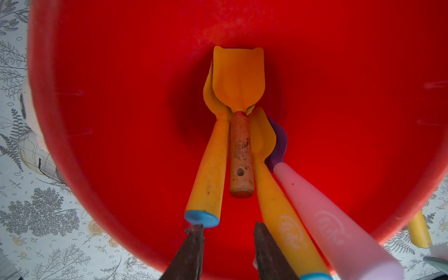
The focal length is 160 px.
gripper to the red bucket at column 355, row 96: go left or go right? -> My answer: right.
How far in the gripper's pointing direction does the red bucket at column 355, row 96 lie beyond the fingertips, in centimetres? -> About 7 centimetres along the axis.
